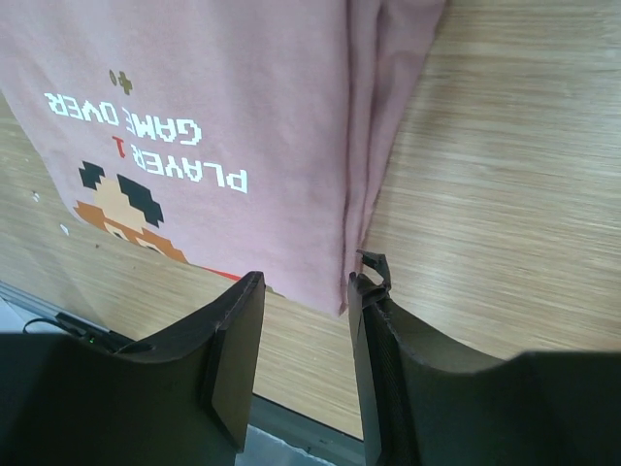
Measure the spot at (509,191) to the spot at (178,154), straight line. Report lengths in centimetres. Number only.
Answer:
16.0
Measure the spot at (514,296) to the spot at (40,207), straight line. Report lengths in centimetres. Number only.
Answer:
44.5
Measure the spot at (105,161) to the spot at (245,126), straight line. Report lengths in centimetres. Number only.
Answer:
11.9
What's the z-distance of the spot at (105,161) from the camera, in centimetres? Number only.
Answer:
23.4
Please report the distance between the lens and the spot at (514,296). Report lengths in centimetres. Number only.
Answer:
20.5
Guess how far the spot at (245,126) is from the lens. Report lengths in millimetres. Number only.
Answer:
167
